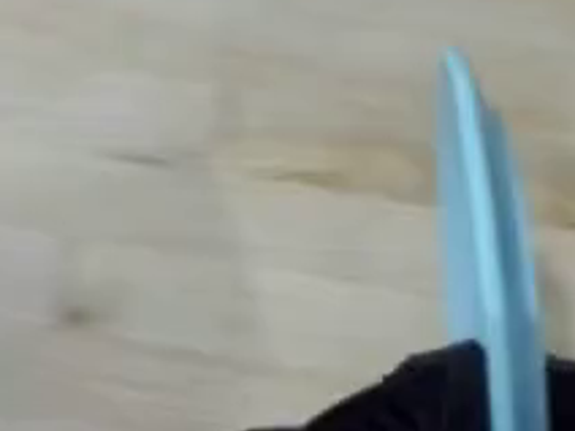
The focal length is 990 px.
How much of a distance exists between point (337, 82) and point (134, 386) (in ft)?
0.612

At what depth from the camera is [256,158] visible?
53.2 centimetres

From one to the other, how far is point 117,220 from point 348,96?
133 mm

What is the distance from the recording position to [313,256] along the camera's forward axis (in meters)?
0.517

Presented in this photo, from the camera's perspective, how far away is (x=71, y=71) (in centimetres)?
55.2

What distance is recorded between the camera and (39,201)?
21.20 inches

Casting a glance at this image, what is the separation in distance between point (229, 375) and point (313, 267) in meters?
0.069

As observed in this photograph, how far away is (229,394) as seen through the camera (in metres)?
0.507

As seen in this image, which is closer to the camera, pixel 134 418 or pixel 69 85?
pixel 134 418

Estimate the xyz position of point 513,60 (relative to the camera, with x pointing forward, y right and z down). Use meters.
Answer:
(0.528, 0.120, -0.084)

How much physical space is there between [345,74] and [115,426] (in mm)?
214

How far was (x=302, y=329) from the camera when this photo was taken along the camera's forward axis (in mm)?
510

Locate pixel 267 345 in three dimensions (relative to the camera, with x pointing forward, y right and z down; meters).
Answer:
(0.510, -0.010, 0.066)

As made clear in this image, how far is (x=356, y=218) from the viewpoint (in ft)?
1.703

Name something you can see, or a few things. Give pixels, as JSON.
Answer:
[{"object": "blue plate", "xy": [492, 294]}]

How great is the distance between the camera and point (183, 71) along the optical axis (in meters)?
0.546
